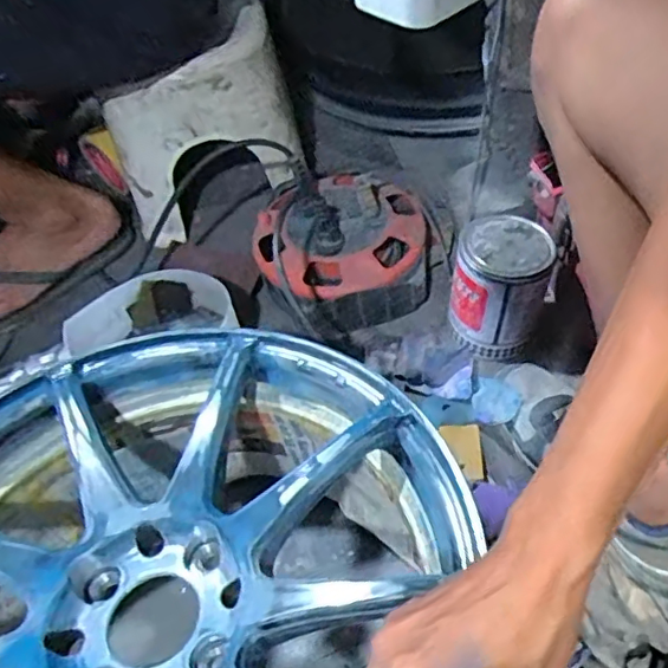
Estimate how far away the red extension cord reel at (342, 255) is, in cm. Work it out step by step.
Edge pixels: (252, 246), (431, 246)
Physical size ≈ 22.1 cm
Size in the image = 431 - 252 = 179 px
Focal length ≈ 660 px
Depth = focal length · physical size / size in the image = 660 · 22.1 / 179 = 81.5 cm
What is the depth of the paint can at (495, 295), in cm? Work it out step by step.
Edge pixels: (501, 213), (501, 360)
Physical size ≈ 16.7 cm
Size in the image = 360 - 213 = 147 px
Depth = focal length · physical size / size in the image = 660 · 16.7 / 147 = 75.0 cm
